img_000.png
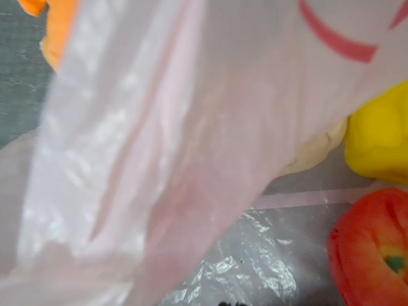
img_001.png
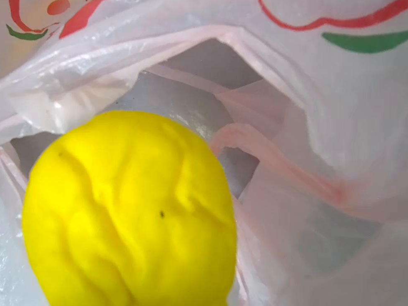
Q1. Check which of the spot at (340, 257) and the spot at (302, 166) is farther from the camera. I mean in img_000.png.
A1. the spot at (302, 166)

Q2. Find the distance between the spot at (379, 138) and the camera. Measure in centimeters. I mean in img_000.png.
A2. approximately 13.4 cm

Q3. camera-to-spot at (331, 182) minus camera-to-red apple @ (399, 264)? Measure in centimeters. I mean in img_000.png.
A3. approximately 7.2 cm

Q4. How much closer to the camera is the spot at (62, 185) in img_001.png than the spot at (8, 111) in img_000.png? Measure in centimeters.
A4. 21.9 cm

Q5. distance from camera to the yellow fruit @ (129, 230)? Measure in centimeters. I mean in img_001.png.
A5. approximately 6.4 cm

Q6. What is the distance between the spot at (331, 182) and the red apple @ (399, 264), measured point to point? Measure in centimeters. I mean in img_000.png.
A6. approximately 7.8 cm

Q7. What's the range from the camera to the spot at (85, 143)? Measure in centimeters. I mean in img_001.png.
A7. approximately 6.9 cm

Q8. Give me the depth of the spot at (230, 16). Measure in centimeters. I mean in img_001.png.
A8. approximately 8.8 cm

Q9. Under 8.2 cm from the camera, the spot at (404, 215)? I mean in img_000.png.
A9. nope

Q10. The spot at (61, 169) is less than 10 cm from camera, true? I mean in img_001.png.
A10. yep

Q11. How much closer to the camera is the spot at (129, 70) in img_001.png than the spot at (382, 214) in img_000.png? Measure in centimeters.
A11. 3.6 cm

